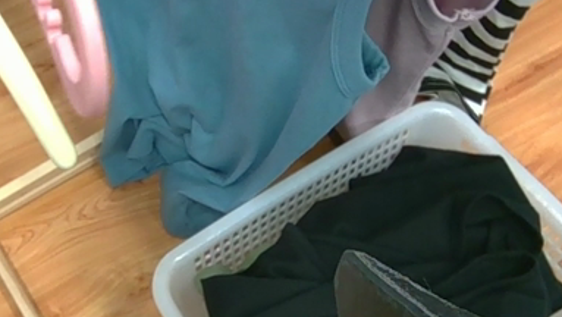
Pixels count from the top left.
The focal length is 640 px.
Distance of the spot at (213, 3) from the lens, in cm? 48.4 cm.
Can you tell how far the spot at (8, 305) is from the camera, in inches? 22.9 in.
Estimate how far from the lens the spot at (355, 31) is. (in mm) 391 mm.
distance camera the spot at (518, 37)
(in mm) 851 mm.
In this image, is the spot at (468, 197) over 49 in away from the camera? No.
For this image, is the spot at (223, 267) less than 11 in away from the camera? No.
